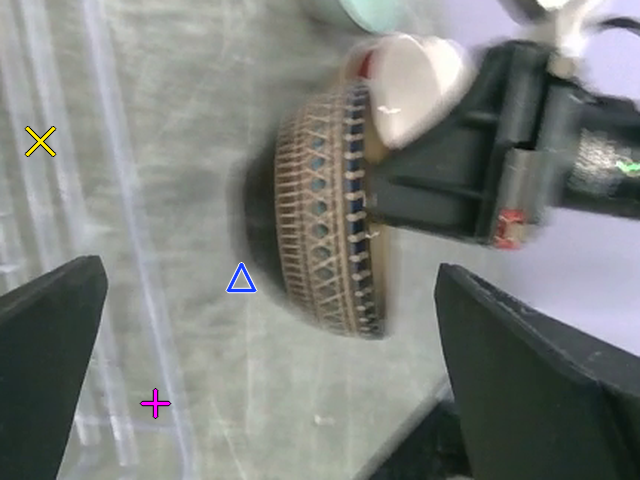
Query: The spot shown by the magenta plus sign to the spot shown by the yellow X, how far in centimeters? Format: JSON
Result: {"answer_cm": 18.4}
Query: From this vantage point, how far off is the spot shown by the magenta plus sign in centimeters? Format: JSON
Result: {"answer_cm": 38.7}
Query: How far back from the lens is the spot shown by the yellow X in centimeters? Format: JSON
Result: {"answer_cm": 33.8}
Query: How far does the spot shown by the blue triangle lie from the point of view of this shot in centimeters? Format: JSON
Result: {"answer_cm": 45.4}
